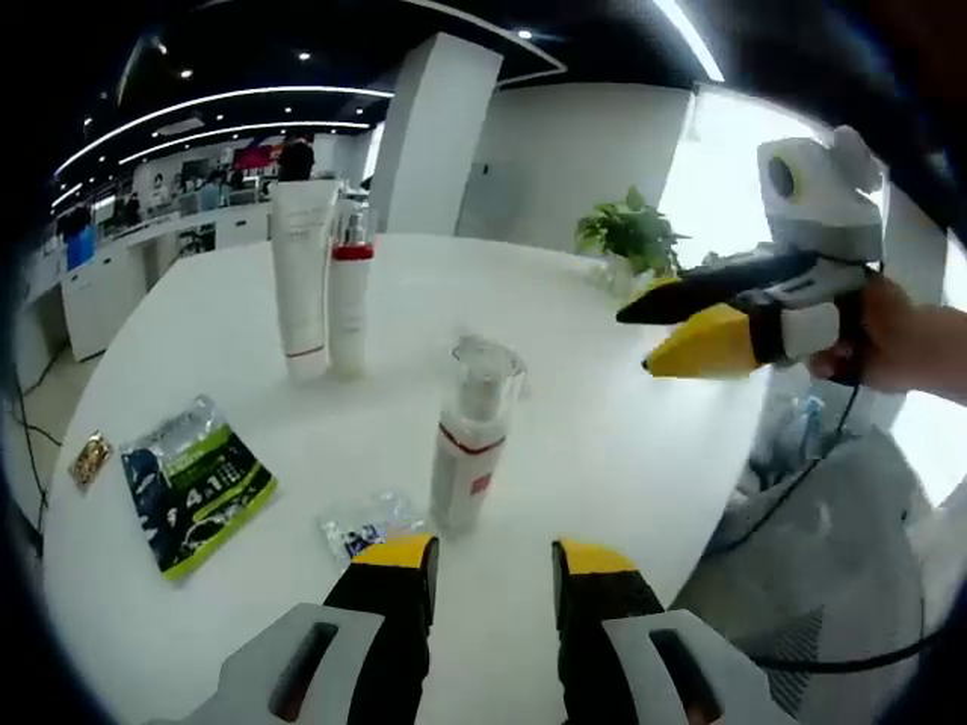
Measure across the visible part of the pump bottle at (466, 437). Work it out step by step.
Actual span: about 3.4 cm
Opposite edges: (436, 431), (504, 445)
Span in the image = sqrt((504 - 436)^2 + (445 - 431)^2) = 69 px
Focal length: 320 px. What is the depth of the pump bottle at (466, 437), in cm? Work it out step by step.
Distance = focal length * actual span / span in the image = 320 * 3.4 / 69 = 15.8 cm
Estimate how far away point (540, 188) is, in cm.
251.7
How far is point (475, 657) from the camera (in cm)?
12.8
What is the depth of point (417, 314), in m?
0.447
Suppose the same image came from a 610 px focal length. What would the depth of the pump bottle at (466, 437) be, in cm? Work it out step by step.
Distance = focal length * actual span / span in the image = 610 * 3.4 / 69 = 30.1 cm
